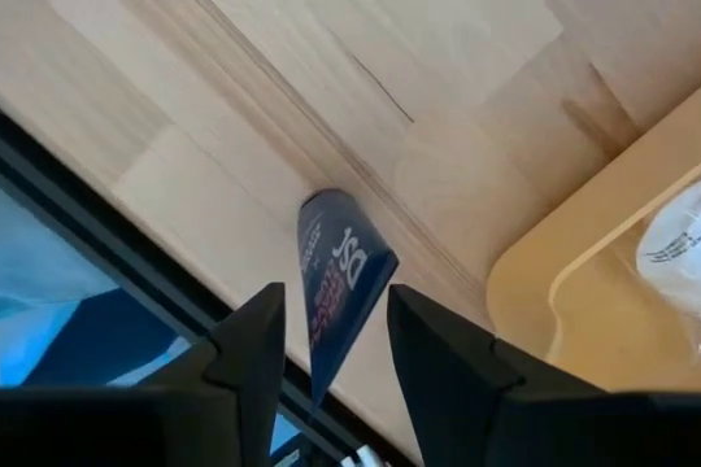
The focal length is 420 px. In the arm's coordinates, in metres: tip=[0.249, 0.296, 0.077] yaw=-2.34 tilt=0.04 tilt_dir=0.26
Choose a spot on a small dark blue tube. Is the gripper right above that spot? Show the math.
Small dark blue tube: pixel (339, 284)
Spot straight below the gripper: (342, 302)
Offset right in the picture ≈ -0.001 m
Offset up in the picture ≈ 0.002 m
Picture right, in the arm's axes = (cos(yaw), sin(yaw)) = (cos(-2.34), sin(-2.34)) = (-0.696, -0.718)
Picture up, in the arm's axes = (-sin(yaw), cos(yaw)) = (0.718, -0.696)
Move = offset right × picture right + offset up × picture up = -0.001 × (-0.696, -0.718) + 0.002 × (0.718, -0.696) = (0.002, -0.001) m
New position = tip + move = (0.249, 0.296) + (0.002, -0.001) = (0.251, 0.295) m
Length of the move = √(0.002² + (-0.001)²) = 0.002 m
Lined up (within 0.02 m)? 0.002 < 0.02, so yes
